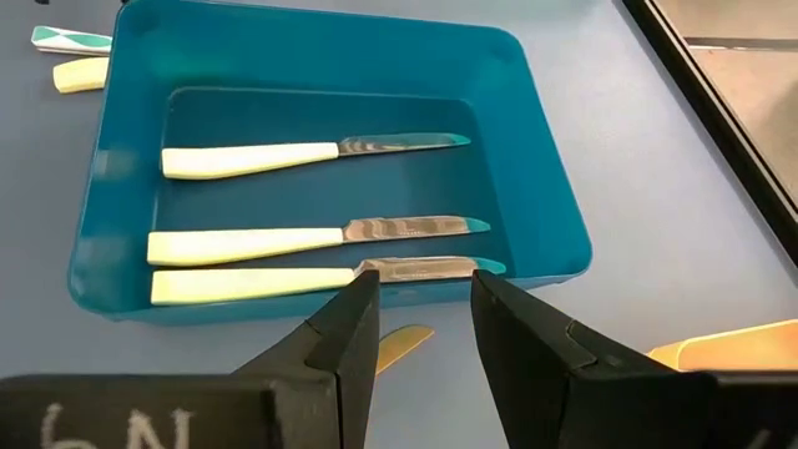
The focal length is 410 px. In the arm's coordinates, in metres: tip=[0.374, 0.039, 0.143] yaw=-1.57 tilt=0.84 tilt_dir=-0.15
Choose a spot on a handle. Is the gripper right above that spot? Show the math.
Handle: at (228, 161)
Where the gripper would land: (374, 364)
Offset right in the image ≈ -0.100 m
Offset up in the image ≈ 0.119 m
Image right, in the arm's axes = (cos(yaw), sin(yaw)) = (cos(-1.57), sin(-1.57)) = (0.001, -1.000)
Image up, in the arm's axes = (-sin(yaw), cos(yaw)) = (1.000, 0.001)
Move = offset right × image right + offset up × image up = -0.100 × (0.001, -1.000) + 0.119 × (1.000, 0.001) = (0.119, 0.100) m
New position = tip + move = (0.374, 0.039) + (0.119, 0.100) = (0.493, 0.139) m
Length of the move = √(0.119² + 0.100²) = 0.155 m
Lined up (within 0.02 m)? 0.155 ≥ 0.02, so no
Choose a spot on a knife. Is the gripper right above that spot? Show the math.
Knife: at (178, 248)
Where the gripper would land: (374, 364)
Offset right in the image ≈ -0.116 m
Offset up in the image ≈ 0.056 m
Image right, in the arm's axes = (cos(yaw), sin(yaw)) = (cos(-1.57), sin(-1.57)) = (0.001, -1.000)
Image up, in the arm's axes = (-sin(yaw), cos(yaw)) = (1.000, 0.001)
Move = offset right × image right + offset up × image up = -0.116 × (0.001, -1.000) + 0.056 × (1.000, 0.001) = (0.056, 0.116) m
New position = tip + move = (0.374, 0.039) + (0.056, 0.116) = (0.430, 0.155) m
Length of the move = √(0.056² + 0.116²) = 0.129 m
Lined up (within 0.02 m)? 0.129 ≥ 0.02, so no
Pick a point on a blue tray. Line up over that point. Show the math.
Blue tray: at (233, 74)
Where the gripper would land: (374, 364)
Offset right in the image ≈ -0.109 m
Offset up in the image ≈ 0.189 m
Image right, in the arm's axes = (cos(yaw), sin(yaw)) = (cos(-1.57), sin(-1.57)) = (0.001, -1.000)
Image up, in the arm's axes = (-sin(yaw), cos(yaw)) = (1.000, 0.001)
Move = offset right × image right + offset up × image up = -0.109 × (0.001, -1.000) + 0.189 × (1.000, 0.001) = (0.189, 0.109) m
New position = tip + move = (0.374, 0.039) + (0.189, 0.109) = (0.563, 0.148) m
Length of the move = √(0.189² + 0.109²) = 0.218 m
Lined up already (within 0.02 m)? 0.218 ≥ 0.02, so no
